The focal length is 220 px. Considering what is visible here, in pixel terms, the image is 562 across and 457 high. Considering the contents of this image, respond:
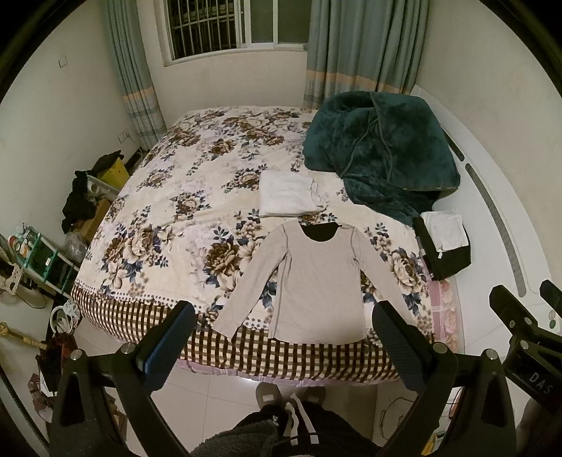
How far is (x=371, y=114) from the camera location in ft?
1.165

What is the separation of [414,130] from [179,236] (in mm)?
477

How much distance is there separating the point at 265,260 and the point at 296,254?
1.82 inches

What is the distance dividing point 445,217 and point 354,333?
0.293m

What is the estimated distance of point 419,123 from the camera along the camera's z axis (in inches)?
12.60

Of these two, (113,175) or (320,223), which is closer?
(320,223)

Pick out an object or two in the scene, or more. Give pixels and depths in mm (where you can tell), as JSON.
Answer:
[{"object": "floral bedspread", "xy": [196, 218]}, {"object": "folded white garment", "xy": [286, 199]}, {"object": "dark green blanket", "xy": [379, 158], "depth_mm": 371}, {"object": "beige long-sleeved shirt", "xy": [318, 281], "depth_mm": 300}]

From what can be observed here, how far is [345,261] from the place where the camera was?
12.54 inches

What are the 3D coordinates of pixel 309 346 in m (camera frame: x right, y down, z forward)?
(0.036, 0.137, 0.252)

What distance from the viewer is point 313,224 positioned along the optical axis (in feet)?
1.126

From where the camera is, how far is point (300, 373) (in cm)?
23.4

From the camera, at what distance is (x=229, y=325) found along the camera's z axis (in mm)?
262

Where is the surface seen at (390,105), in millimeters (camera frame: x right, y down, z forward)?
(222, -269, 335)

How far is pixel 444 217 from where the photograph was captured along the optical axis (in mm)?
336

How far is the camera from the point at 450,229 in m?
0.323

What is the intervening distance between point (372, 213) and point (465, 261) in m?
0.219

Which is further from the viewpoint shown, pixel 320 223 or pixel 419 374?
pixel 320 223
